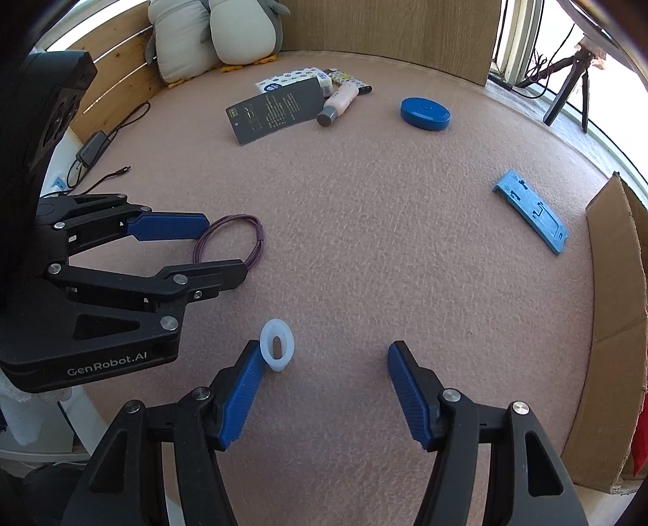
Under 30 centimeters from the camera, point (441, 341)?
yes
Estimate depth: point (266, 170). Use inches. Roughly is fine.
Depth: 7 inches.
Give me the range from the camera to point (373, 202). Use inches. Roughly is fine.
That's 6 inches.
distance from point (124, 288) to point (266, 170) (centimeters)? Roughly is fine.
Best guess: 14 centimeters.
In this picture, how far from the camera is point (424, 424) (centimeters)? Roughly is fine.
It's 6 centimeters away.
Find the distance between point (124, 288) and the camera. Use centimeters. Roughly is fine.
About 7 centimeters from the camera.
